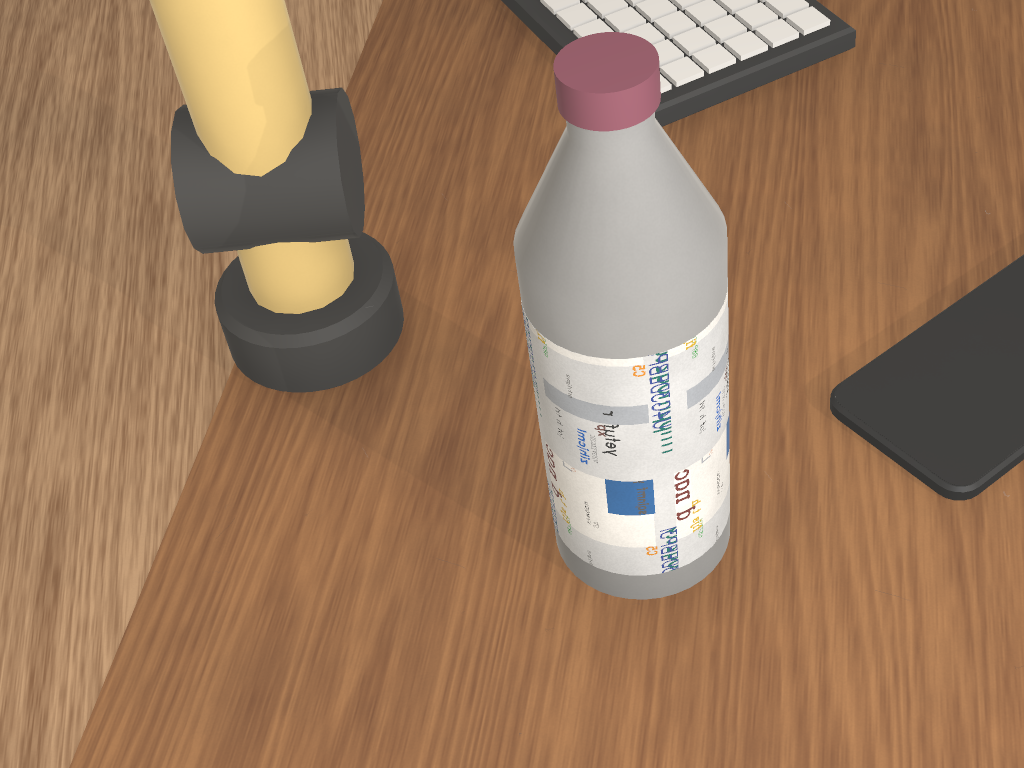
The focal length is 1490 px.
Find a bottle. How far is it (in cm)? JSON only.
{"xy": [627, 332], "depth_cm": 45.4}
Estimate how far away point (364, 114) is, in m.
0.785
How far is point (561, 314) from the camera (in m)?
0.457
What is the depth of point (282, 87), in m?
0.554
